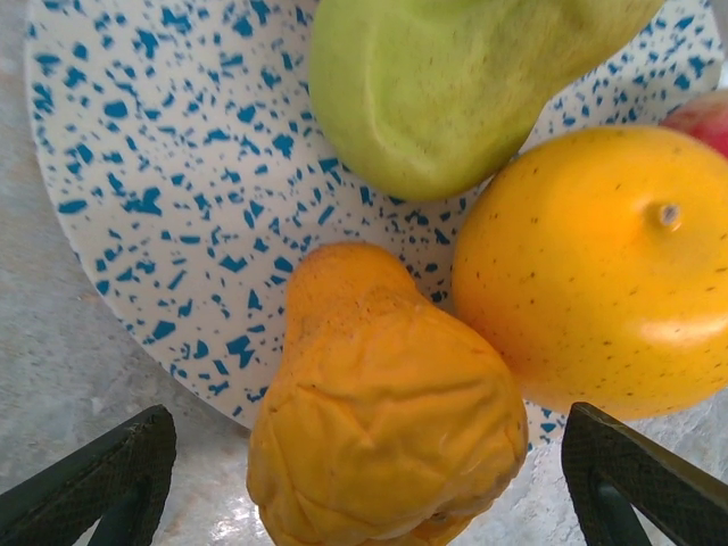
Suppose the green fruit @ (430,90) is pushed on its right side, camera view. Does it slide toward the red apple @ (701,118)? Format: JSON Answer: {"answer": "no"}
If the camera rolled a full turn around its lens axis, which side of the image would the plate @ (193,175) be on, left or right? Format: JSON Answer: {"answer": "left"}
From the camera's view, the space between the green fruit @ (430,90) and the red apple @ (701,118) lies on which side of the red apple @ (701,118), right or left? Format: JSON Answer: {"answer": "left"}
